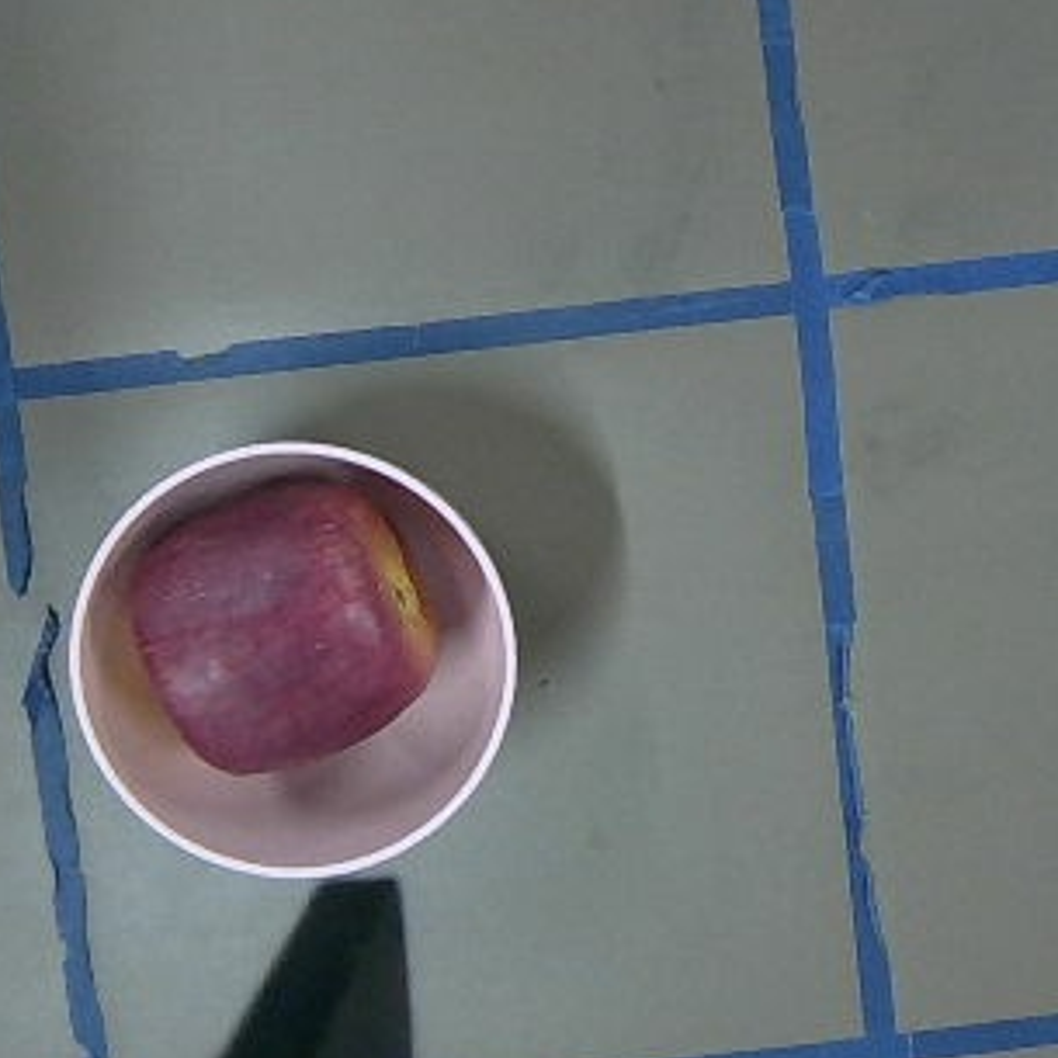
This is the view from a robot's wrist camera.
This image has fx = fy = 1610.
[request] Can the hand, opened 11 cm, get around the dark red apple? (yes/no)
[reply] yes
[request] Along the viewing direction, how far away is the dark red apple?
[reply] around 42.8 cm
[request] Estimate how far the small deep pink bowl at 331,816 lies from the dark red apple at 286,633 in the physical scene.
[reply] around 6.9 cm
